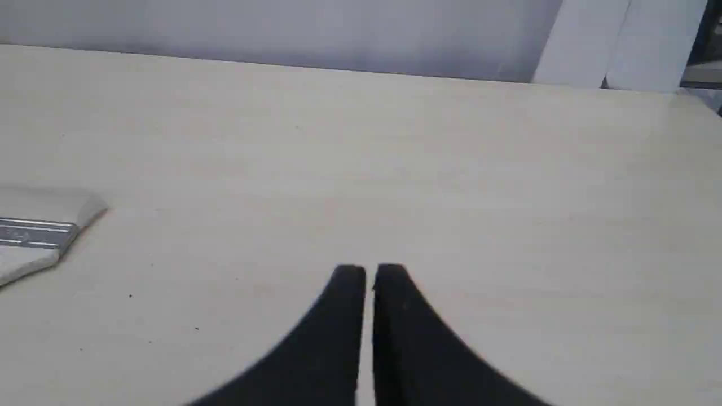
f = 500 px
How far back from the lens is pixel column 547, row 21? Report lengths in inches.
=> 27.6
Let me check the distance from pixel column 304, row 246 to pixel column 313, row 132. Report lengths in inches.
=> 7.4
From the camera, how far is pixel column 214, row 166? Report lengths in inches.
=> 18.5
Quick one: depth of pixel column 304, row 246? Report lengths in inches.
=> 15.3
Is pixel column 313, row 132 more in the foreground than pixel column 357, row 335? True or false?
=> False.
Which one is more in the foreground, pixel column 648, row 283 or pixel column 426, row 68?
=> pixel column 648, row 283
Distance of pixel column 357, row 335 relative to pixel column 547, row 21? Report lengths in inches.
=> 28.2
